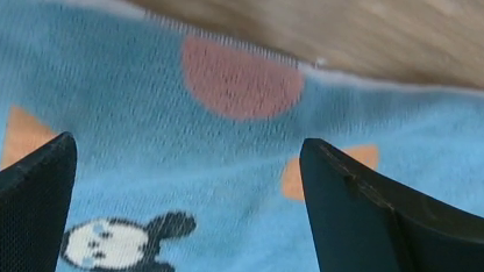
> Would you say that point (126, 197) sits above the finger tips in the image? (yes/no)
No
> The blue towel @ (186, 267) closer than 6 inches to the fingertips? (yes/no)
Yes
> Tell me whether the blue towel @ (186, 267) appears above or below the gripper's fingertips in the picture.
Below
